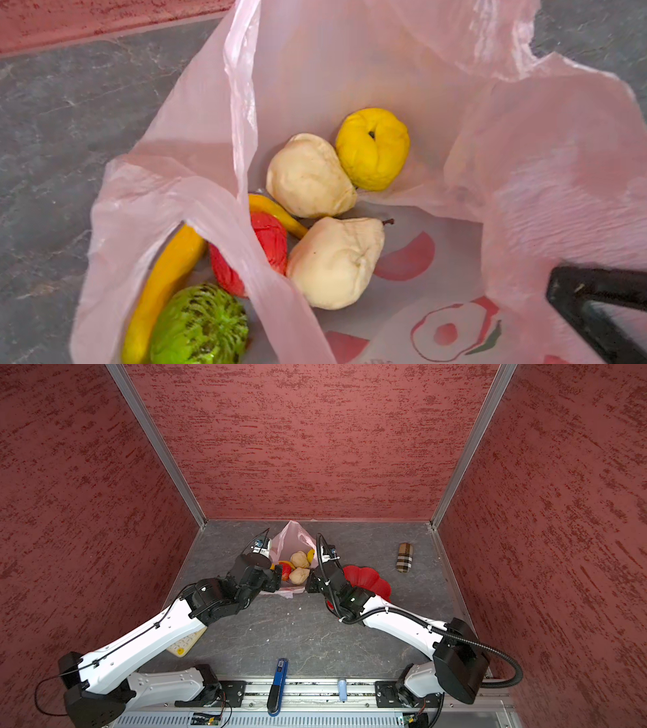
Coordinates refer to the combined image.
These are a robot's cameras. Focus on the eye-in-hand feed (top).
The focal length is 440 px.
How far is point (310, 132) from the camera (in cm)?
42.4
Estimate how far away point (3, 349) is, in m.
0.382
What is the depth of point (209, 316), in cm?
32.9
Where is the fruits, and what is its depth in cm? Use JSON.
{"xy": [307, 176], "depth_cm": 39.0}
